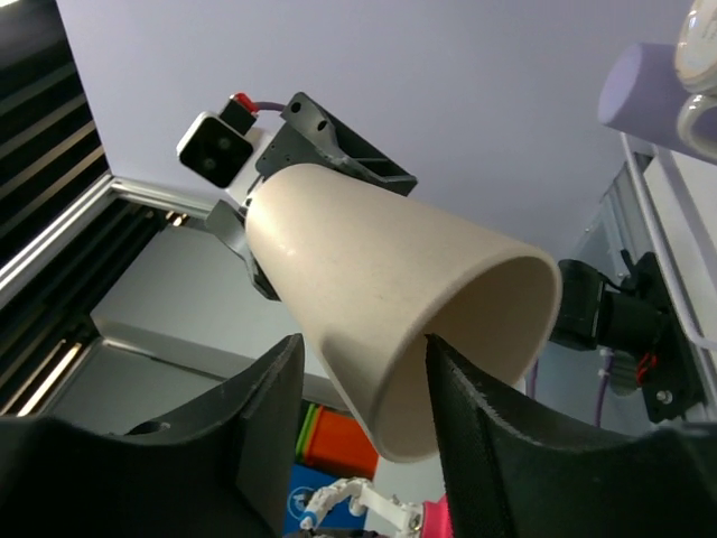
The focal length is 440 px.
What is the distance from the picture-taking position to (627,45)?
21.58 inches

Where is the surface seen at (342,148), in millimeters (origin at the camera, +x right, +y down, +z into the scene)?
(-14, -73, 251)

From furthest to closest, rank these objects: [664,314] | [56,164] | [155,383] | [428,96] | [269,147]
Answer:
1. [155,383]
2. [56,164]
3. [428,96]
4. [664,314]
5. [269,147]

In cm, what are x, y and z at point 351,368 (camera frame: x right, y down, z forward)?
(-0.5, 2.7, 13.2)

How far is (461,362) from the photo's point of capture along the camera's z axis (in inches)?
4.48

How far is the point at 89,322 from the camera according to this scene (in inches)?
99.60

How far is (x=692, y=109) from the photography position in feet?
0.926

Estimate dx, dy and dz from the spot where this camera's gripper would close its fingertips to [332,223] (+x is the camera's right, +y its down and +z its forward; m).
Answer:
(-0.012, -0.037, 0.015)

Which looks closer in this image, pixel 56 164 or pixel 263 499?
pixel 263 499

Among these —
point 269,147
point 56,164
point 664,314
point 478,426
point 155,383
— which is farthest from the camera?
point 155,383

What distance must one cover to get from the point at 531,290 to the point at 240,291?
2.575 m

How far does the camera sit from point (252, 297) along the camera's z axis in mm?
2583

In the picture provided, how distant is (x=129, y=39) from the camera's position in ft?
2.197

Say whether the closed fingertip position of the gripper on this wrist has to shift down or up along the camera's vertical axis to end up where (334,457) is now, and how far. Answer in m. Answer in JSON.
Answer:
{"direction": "down", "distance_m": 0.859}

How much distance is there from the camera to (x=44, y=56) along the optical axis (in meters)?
1.848

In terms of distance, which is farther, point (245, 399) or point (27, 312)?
point (27, 312)

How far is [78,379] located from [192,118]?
2.365 meters

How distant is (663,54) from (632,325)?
0.271m

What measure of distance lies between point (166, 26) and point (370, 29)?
30.7 cm

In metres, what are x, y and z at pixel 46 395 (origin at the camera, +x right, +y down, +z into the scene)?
(-1.738, 0.644, 2.356)

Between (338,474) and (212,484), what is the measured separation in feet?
7.597

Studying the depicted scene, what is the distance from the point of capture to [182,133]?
77.8 centimetres

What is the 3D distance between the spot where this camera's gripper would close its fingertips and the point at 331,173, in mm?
94

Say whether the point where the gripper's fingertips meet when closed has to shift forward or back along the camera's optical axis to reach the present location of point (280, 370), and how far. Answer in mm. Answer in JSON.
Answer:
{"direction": "back", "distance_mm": 41}

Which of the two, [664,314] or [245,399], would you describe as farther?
[664,314]

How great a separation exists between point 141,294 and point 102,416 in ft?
2.279

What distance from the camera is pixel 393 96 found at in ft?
2.145
